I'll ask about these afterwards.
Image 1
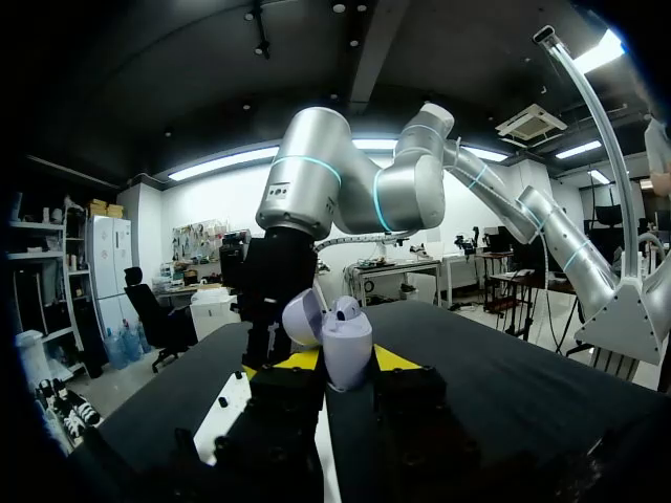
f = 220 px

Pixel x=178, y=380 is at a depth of 0.3m.
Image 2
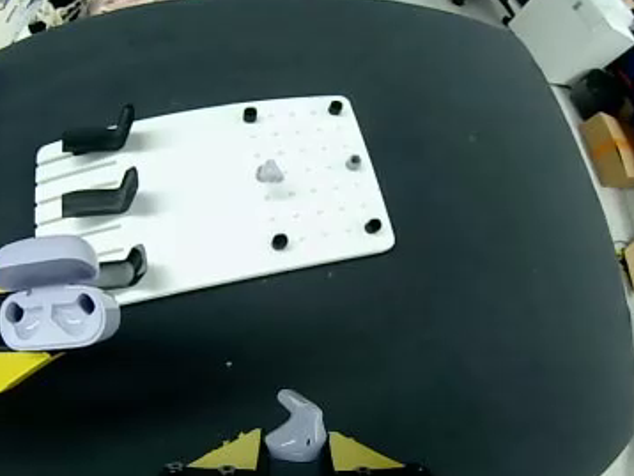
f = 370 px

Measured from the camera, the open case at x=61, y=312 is 0.1m away.
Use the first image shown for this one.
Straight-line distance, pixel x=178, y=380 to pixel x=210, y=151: 3.4m.
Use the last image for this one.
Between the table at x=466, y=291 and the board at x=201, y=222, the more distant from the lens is the table.
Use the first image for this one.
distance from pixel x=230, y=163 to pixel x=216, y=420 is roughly 3.4m
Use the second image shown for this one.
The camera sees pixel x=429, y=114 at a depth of 0.4m.
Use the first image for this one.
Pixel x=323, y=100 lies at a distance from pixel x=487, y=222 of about 3.4m.
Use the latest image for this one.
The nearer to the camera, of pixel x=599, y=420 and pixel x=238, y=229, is pixel x=238, y=229.
